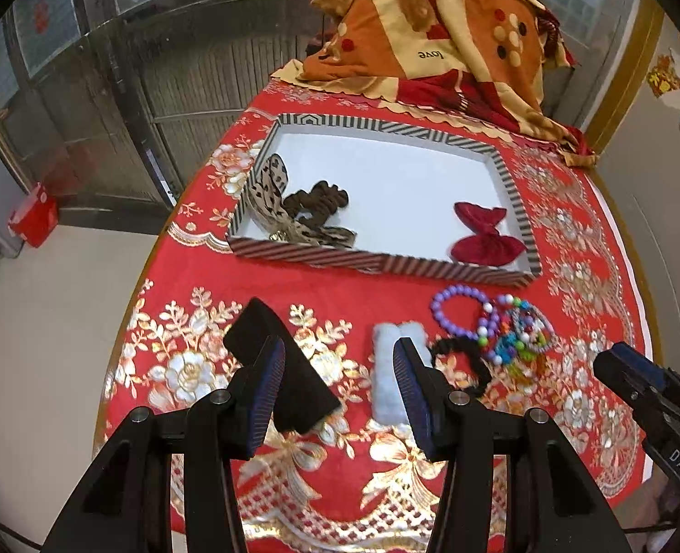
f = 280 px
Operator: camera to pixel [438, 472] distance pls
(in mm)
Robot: 190
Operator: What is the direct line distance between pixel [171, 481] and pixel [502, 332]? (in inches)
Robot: 13.6
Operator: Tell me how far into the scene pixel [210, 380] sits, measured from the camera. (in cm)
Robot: 22.0
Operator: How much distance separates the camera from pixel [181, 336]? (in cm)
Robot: 23.5
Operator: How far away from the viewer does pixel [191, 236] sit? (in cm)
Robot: 28.2
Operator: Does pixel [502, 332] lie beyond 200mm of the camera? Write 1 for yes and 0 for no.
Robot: 1
